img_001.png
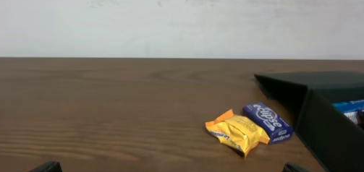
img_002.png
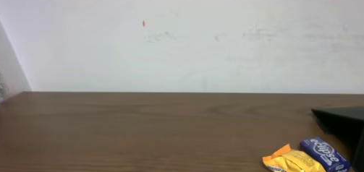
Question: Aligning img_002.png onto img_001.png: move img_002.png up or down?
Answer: up

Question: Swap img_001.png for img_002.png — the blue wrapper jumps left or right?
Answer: right

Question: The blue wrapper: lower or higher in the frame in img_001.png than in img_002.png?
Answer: higher

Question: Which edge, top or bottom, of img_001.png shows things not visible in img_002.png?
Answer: bottom

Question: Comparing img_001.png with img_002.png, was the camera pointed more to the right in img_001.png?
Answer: yes

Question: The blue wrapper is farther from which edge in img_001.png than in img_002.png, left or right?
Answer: right

